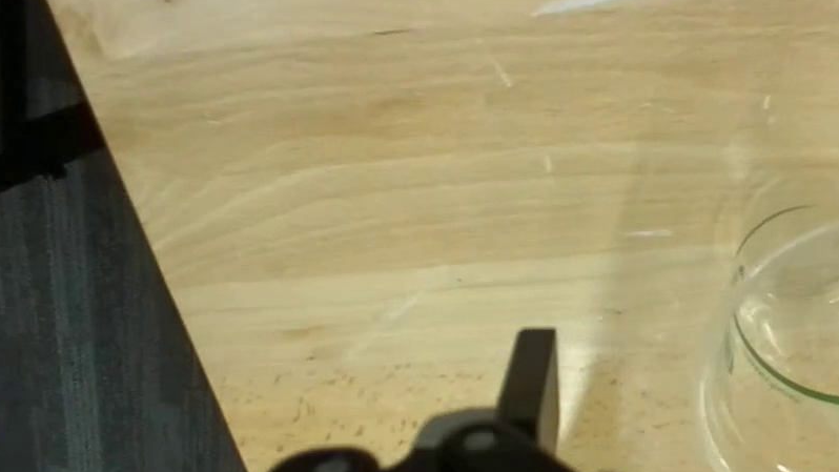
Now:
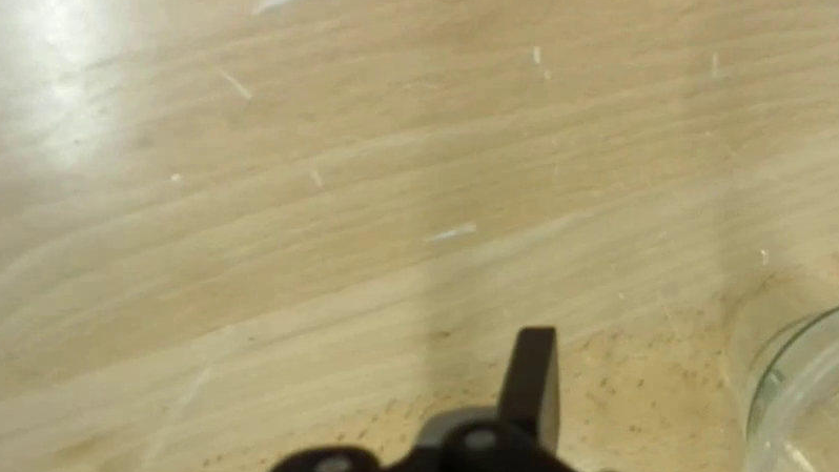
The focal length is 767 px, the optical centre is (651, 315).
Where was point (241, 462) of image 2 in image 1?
[424, 372]
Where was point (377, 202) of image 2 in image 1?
[593, 194]
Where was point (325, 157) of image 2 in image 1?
[559, 148]
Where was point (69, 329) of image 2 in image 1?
[314, 240]
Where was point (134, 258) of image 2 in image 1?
[380, 195]
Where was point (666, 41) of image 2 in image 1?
out of view
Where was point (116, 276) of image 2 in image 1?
[361, 207]
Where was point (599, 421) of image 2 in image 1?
[725, 409]
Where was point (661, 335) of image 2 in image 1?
[799, 354]
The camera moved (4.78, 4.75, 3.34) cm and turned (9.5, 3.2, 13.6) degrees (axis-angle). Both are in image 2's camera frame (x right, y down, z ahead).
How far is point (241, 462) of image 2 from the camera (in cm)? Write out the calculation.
Match in image 1: (424, 372)
Lens distortion: small
With the camera's turn undone = (424, 372) rotated by (-9.5, -3.2, -13.6) degrees = (405, 564)
Shift in x = 405 − 241 = 164 px
Pixels from centre = 405 − 651 = -246 px
Depth = (focal length × move right − pixels from centre × move ahead) ÷ shift = (767 × 4.78 − (-246) × 3.34) ÷ 164 = (3666.26 − (-821.64)) ÷ 164 = 4487.9 ÷ 164 = 27.4 cm
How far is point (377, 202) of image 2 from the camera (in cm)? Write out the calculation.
Match in image 1: (593, 194)
Lens distortion: small
With the camera's turn undone = (593, 194) rotated by (-9.5, -3.2, -13.6) degrees = (539, 343)
Shift in x = 539 − 377 = 162 px
Pixels from centre = 539 − 651 = -112 px
Depth = (focal length × move right − pixels from centre × move ahead) ÷ shift = (767 × 4.78 − (-112) × 3.34) ÷ 162 = (3666.26 − (-374.08)) ÷ 162 = 4040.34 ÷ 162 = 24.9 cm
